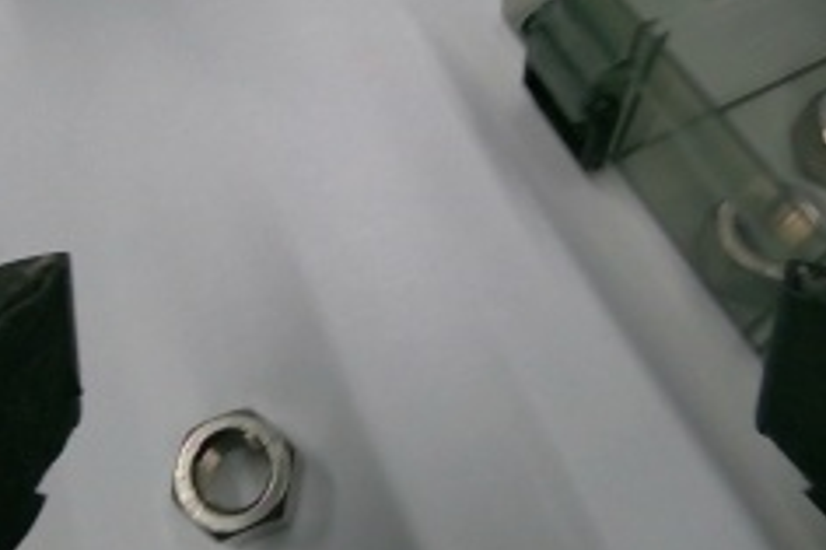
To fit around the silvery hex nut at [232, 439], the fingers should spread 0.022 metres.
